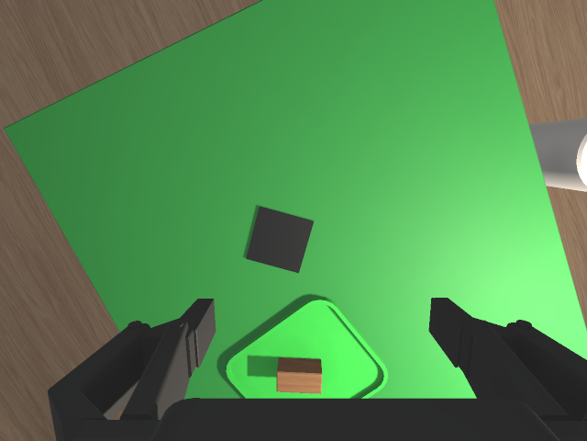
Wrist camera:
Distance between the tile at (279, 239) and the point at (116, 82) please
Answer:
0.270 m
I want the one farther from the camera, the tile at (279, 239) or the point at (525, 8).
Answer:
The point at (525, 8)
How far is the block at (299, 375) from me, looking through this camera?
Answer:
0.429 m
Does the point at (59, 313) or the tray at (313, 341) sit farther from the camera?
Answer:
The point at (59, 313)
